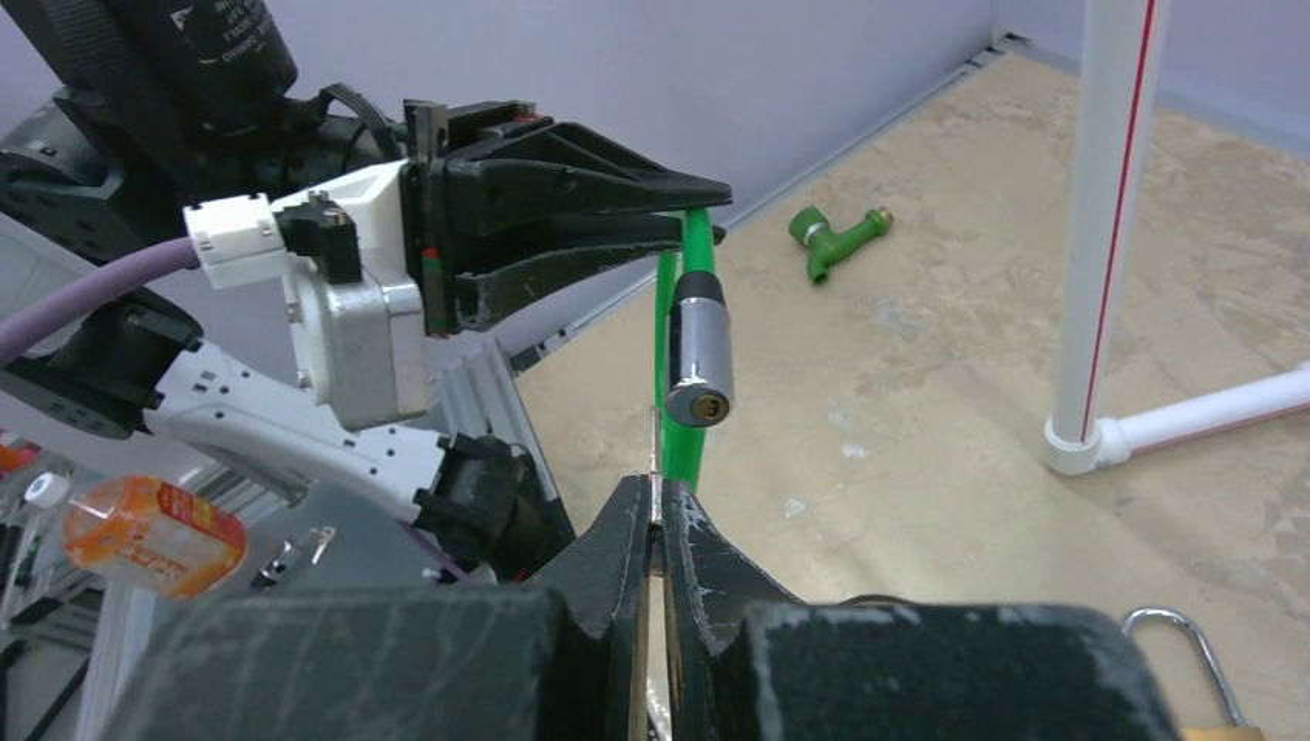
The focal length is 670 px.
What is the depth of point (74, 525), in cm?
65.5
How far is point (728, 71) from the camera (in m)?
0.739
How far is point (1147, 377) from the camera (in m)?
0.504
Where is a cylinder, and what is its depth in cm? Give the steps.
Position in the image: (697, 378)
Endpoints: (669, 348), (729, 348)
Size in pixels = 729 - 669 = 60 px
Real size ≈ 1.9 cm
Depth = focal length * real size / size in pixels = 670 * 1.9 / 60 = 21.2 cm
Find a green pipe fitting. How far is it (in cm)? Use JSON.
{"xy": [830, 246], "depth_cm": 67.8}
